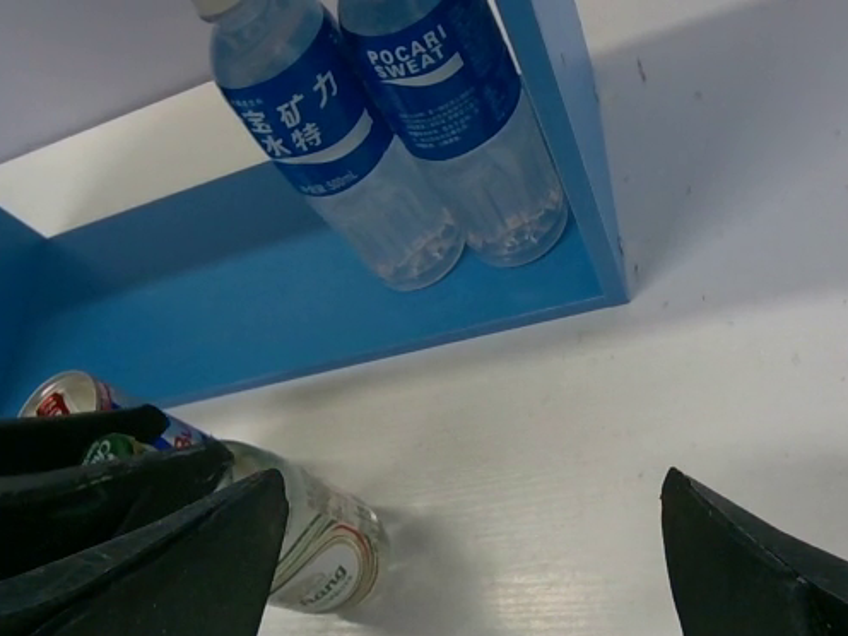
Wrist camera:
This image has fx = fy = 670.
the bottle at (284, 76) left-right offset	Left 8.6 cm
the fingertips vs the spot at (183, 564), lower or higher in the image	Higher
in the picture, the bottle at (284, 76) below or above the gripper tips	Above
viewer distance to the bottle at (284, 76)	28.6 cm
